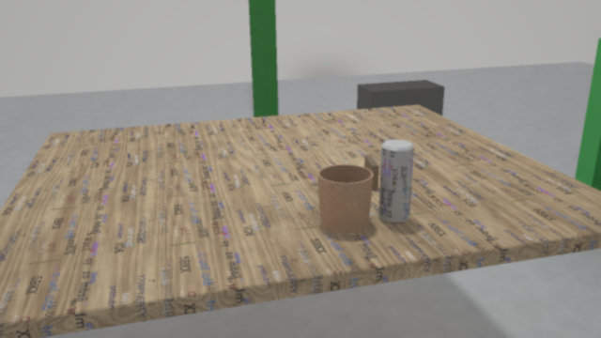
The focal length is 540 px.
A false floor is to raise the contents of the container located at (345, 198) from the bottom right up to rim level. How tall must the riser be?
Roughly 8.4cm.

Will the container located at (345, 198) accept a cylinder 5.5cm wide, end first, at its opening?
Yep.

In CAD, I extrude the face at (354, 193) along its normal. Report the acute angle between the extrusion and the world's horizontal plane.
Roughly 2°.

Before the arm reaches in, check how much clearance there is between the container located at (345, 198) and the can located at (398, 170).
Roughly 1.6cm.

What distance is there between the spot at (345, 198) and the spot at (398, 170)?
Roughly 10.0cm.

